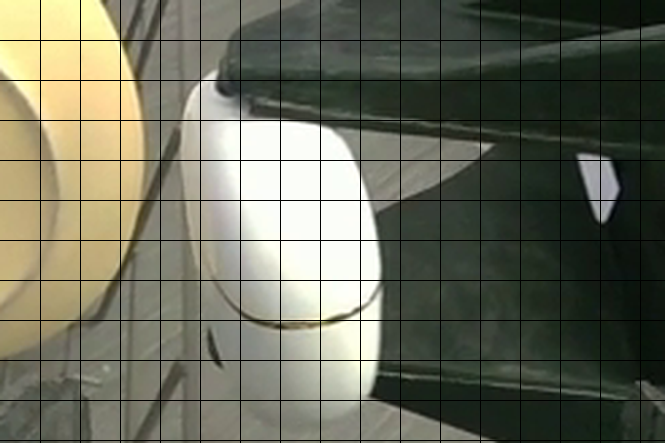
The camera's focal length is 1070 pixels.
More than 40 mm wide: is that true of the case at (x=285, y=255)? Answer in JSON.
{"answer": false}
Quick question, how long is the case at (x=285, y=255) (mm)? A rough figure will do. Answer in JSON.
{"answer_mm": 42}
